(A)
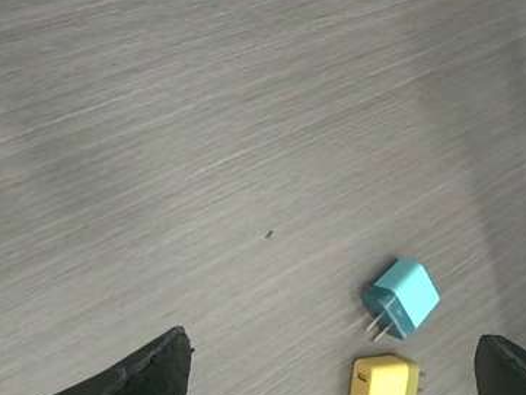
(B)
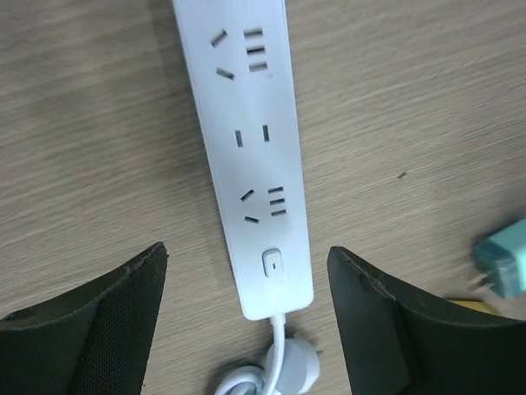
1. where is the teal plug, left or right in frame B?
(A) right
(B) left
A
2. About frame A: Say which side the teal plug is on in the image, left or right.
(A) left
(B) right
B
